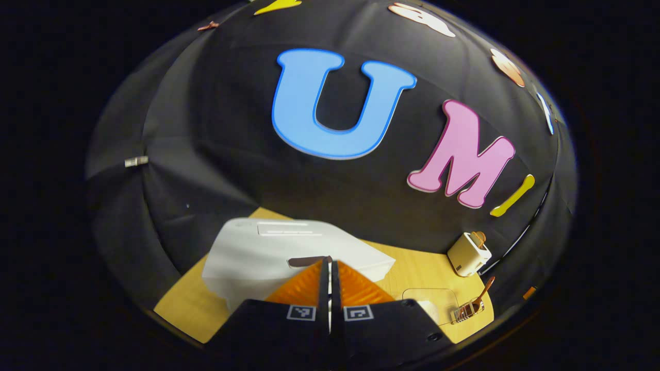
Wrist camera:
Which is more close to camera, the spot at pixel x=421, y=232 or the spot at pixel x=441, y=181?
The spot at pixel x=441, y=181
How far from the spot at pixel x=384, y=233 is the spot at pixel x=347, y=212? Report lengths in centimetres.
18.2 cm
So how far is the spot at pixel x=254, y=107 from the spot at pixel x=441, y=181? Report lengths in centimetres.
56.7 cm
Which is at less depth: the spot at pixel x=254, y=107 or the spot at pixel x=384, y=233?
The spot at pixel x=254, y=107
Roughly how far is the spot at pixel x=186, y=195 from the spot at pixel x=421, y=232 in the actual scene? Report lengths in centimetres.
91.4 cm
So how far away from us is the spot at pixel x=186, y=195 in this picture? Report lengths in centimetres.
45.3 cm
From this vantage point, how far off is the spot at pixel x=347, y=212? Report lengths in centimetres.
53.0 cm
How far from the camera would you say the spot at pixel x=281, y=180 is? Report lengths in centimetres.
48.4 cm
